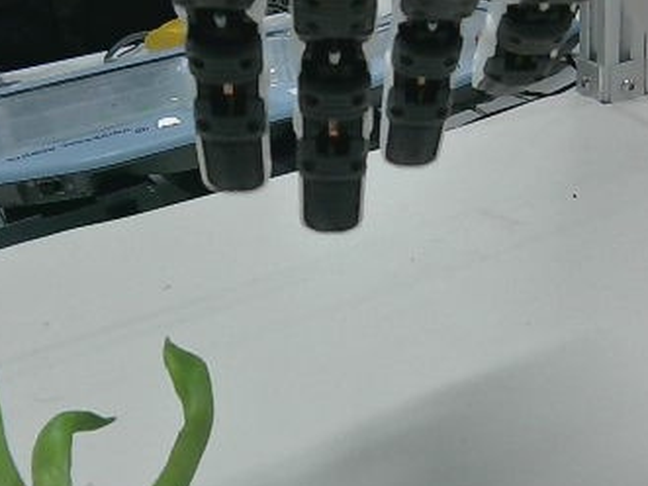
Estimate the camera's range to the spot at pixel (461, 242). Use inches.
17.7 inches.
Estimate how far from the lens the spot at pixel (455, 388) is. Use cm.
35.3 centimetres.
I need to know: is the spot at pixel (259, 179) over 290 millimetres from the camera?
No.
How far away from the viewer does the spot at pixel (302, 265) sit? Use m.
0.449 metres.
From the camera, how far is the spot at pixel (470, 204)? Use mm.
482 millimetres.
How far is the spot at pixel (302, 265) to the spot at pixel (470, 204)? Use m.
0.100 metres.
